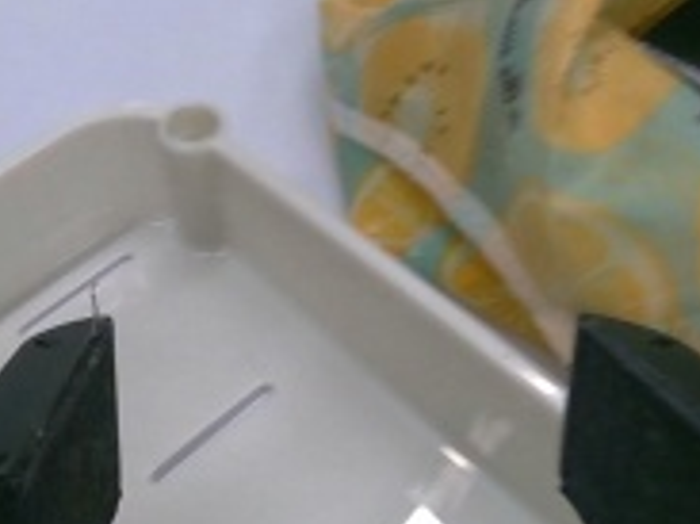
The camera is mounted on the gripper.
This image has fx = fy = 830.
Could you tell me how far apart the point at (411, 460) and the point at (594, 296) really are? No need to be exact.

About 5 cm

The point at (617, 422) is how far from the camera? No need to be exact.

About 9 cm

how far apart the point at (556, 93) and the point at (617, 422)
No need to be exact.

About 8 cm

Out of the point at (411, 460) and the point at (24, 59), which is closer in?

The point at (411, 460)

